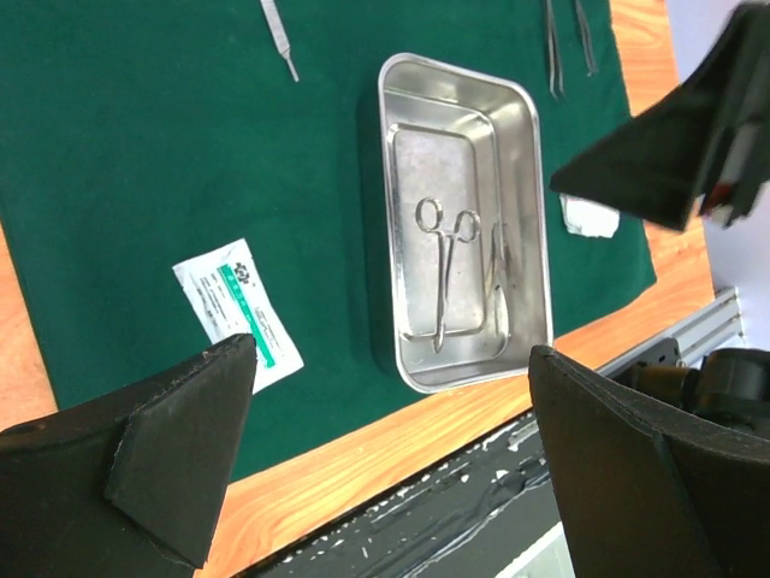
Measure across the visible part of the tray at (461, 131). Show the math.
Actual size ~ 24.2 cm
Opposite edges: (455, 67), (476, 381)
Apparent size = sqrt((476 - 455)**2 + (381 - 67)**2) = 315 px
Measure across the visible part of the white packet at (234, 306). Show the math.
Actual size ~ 9.1 cm
Opposite edges: (208, 253), (272, 382)
Apparent size = sqrt((272 - 208)**2 + (382 - 253)**2) = 144 px
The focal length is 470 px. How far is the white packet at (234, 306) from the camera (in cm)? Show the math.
Distance from the camera = focal length * actual size / apparent size = 470 * 9.1 / 144 = 29.7 cm
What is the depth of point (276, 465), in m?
0.302
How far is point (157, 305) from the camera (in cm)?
27.2
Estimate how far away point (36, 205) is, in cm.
24.3
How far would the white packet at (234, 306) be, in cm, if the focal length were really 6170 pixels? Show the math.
Distance from the camera = focal length * actual size / apparent size = 6170 * 9.1 / 144 = 389.9 cm
